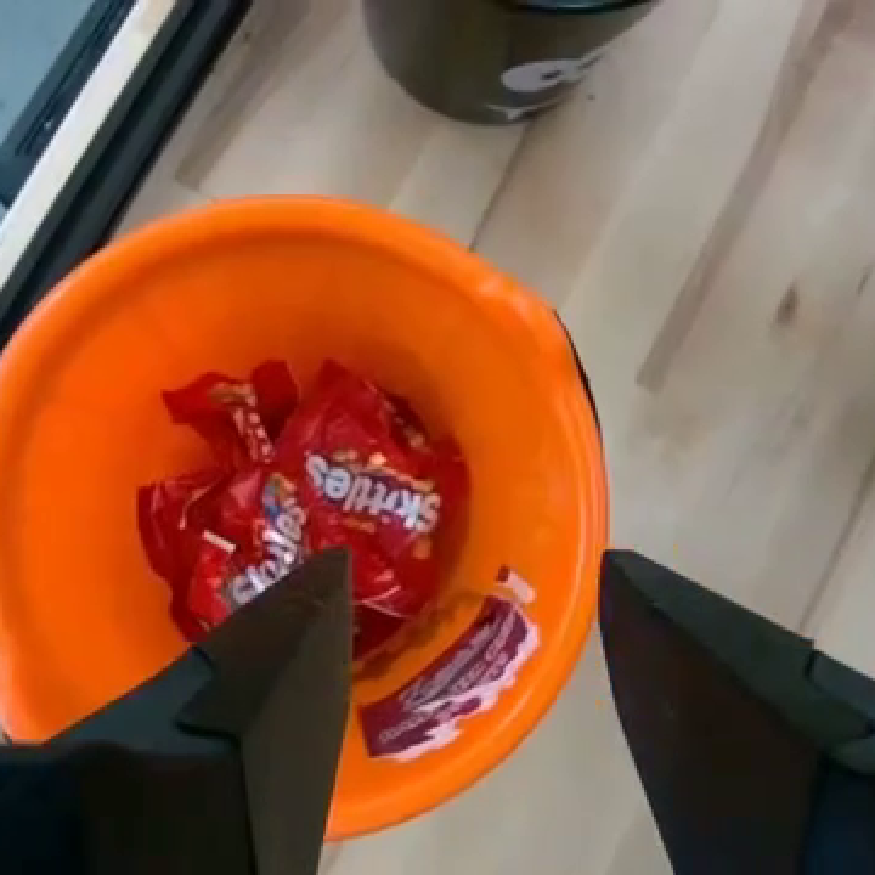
### I need to line up with the black basket at pixel column 499, row 52. How far sideways?
A: right 0.02 meters
B: left 0.02 meters
A: right 0.02 meters

### Camera view: the orange basket at pixel column 64, row 438 left or right of the gripper?
A: left
B: right
A: left

### What's the end-effector-frame vertical offset between the gripper's line and the black basket at pixel column 499, row 52?
A: down 0.09 meters
B: up 0.09 meters
B: up 0.09 meters

### Suppose you drive the end effector forward by 0.064 meters. Would you still come up short of the orange basket at pixel column 64, row 438?
A: Yes
B: No
A: Yes

### Depth reading at the black basket at pixel column 499, row 52?
A: 0.03 meters
B: 0.06 meters
C: 0.13 meters
D: 0.27 meters
D: 0.27 meters

